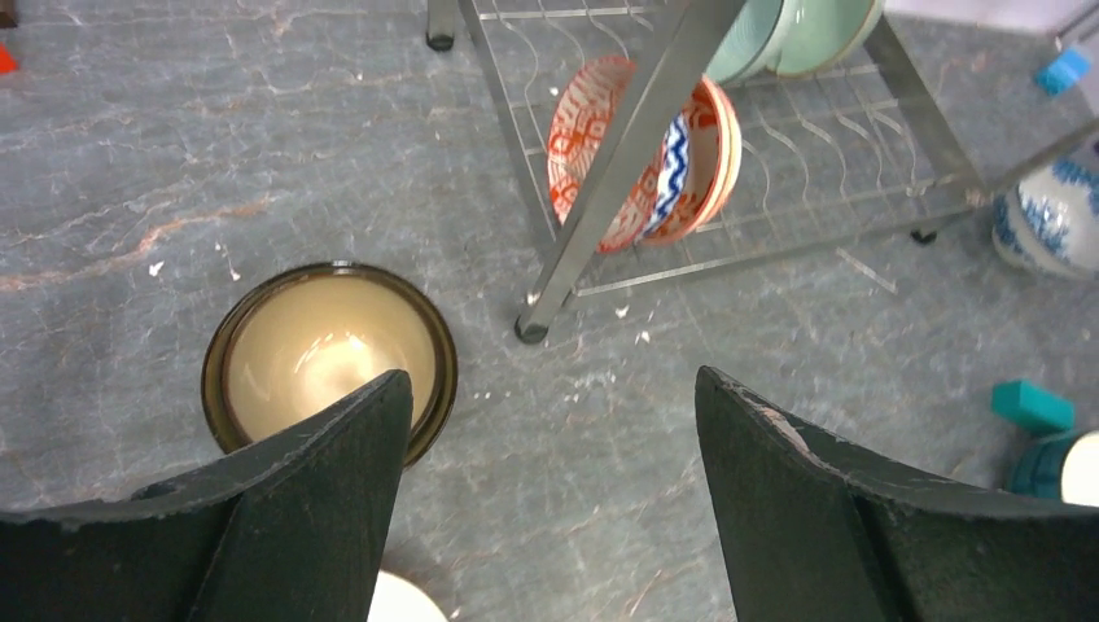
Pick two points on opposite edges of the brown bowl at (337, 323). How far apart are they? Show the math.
Actual size: about 12.7 cm
Edge pixels: (208, 350), (456, 371)
Apparent size = sqrt((456 - 208)^2 + (371 - 350)^2) = 249 px
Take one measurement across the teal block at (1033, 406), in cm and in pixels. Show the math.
Actual size: about 3.4 cm
Edge pixels: (1023, 427), (1042, 389)
Apparent size = sqrt((1042 - 1023)^2 + (427 - 389)^2) = 42 px
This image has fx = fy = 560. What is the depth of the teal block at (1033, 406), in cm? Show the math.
Distance = focal length * actual size / apparent size = 560 * 3.4 / 42 = 45.3 cm
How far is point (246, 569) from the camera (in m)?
0.070
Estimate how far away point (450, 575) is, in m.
0.335
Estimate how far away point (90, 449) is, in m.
0.318
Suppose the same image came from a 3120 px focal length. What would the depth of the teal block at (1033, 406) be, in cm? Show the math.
Distance = focal length * actual size / apparent size = 3120 * 3.4 / 42 = 252.6 cm
